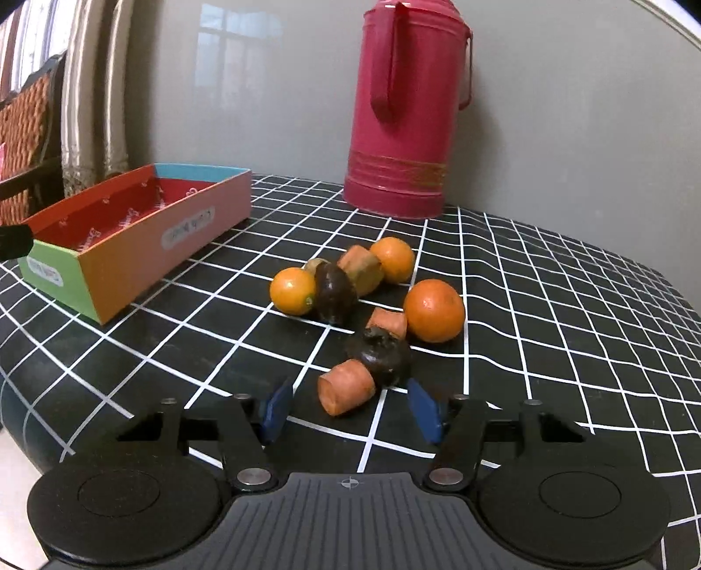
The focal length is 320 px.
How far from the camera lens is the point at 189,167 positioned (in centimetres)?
36.3

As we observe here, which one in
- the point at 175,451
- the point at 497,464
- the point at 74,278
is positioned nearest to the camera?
the point at 175,451

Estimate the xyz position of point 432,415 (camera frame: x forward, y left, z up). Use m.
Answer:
(0.100, -0.027, -0.037)

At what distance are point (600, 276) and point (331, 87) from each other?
1.726ft

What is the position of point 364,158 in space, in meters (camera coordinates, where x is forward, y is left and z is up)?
(0.401, -0.021, 0.191)

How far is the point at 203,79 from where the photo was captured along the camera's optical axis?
51.4 cm

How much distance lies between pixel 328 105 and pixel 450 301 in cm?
46.8

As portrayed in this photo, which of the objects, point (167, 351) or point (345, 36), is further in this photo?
point (345, 36)

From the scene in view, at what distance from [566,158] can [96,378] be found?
0.660 metres

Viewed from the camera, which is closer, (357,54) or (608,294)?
(608,294)

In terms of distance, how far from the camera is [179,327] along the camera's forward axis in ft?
0.659

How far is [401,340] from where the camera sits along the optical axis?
0.185 meters

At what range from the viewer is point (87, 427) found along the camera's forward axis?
0.404 feet

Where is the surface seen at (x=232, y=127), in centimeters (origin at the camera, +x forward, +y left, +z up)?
(55.9, 23.5, 35.4)

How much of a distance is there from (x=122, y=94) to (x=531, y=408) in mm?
870

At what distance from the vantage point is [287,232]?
0.347 m

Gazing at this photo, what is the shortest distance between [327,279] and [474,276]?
16.5 cm

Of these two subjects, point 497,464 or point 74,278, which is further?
point 74,278

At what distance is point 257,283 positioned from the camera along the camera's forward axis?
25.8 centimetres

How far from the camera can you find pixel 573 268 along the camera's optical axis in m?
0.359

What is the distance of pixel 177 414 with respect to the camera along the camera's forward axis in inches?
3.02

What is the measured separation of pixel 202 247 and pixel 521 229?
1.483ft

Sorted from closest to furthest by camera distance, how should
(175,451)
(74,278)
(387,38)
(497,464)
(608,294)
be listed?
(175,451)
(497,464)
(74,278)
(387,38)
(608,294)
